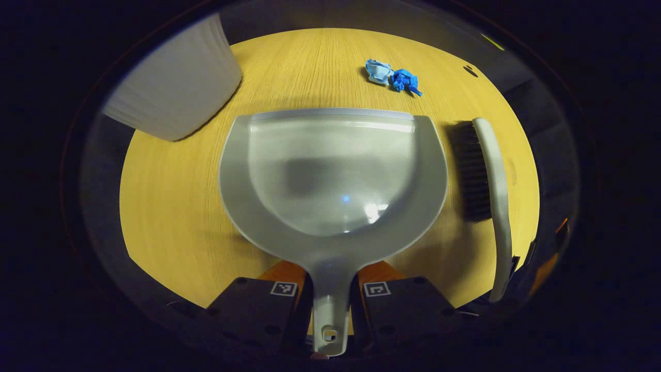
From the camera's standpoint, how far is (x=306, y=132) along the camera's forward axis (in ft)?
0.49

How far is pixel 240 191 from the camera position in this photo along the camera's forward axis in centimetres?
13.3

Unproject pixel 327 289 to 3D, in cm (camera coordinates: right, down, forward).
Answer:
(-0.2, 7.4, 9.0)

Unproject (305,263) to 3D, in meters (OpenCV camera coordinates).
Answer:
(-0.016, 0.058, 0.102)

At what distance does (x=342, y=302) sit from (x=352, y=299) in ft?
0.05

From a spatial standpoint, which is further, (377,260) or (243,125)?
(243,125)

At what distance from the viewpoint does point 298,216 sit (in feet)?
0.48

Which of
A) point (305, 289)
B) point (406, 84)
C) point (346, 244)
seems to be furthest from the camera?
point (406, 84)

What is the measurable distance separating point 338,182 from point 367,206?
37mm

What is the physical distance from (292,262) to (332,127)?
0.14 m

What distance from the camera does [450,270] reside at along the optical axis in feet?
0.51

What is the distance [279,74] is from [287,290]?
273 millimetres

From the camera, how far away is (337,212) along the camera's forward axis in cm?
14.8

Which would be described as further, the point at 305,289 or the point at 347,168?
the point at 347,168

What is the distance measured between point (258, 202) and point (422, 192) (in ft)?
0.50

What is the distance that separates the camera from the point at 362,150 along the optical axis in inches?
5.99

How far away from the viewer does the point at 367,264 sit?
0.10 m

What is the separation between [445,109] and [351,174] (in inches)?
8.00

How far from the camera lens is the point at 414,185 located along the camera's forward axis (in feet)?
0.47

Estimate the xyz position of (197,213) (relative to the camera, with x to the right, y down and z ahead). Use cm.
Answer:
(-16.4, 3.4, 15.5)

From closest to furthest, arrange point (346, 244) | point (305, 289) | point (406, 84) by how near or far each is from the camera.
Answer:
point (305, 289) → point (346, 244) → point (406, 84)

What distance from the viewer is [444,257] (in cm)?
15.6
